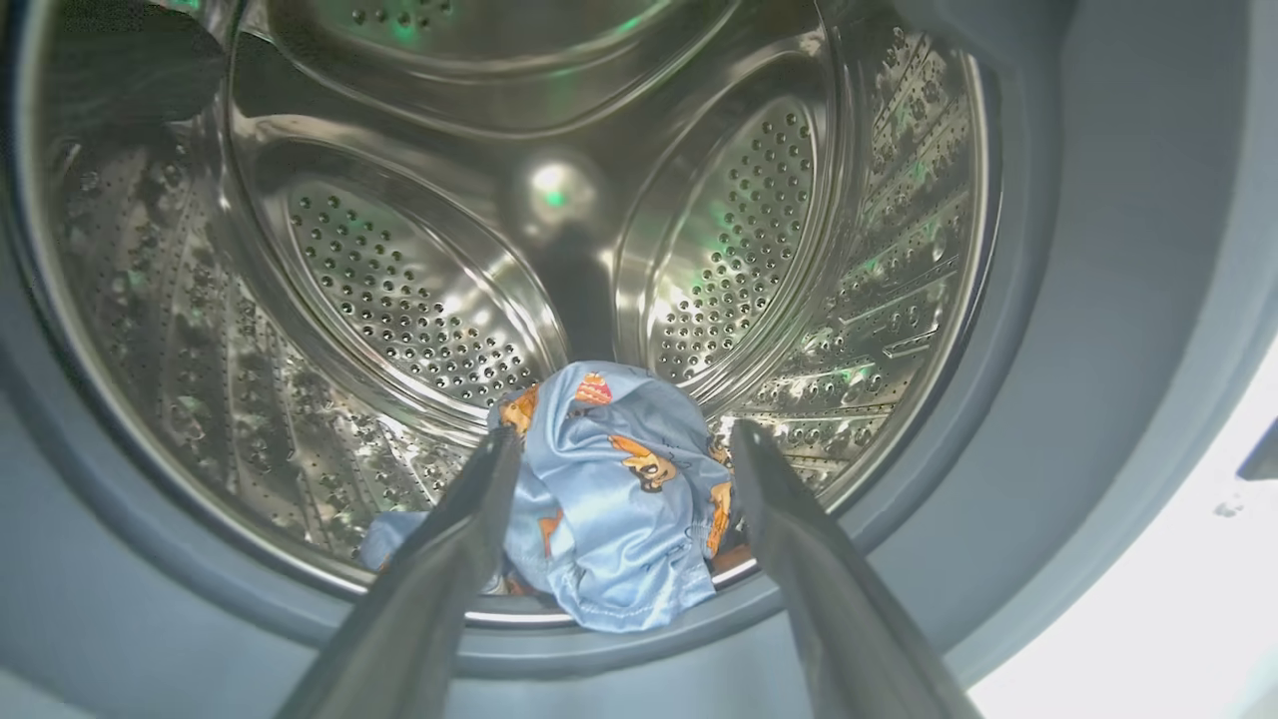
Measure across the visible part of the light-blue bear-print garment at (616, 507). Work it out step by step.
Real size: about 12.8 cm
Edge pixels: (599, 362), (632, 630)
Apparent size = sqrt((632 - 599)^2 + (630 - 362)^2) = 270 px
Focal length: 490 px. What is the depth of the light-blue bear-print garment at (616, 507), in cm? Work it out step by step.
Distance = focal length * real size / apparent size = 490 * 12.8 / 270 = 23.2 cm
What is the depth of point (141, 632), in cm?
13.6
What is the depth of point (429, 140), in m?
0.373
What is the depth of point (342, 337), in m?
0.445
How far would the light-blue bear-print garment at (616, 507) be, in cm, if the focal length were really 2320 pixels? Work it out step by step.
Distance = focal length * real size / apparent size = 2320 * 12.8 / 270 = 110.0 cm
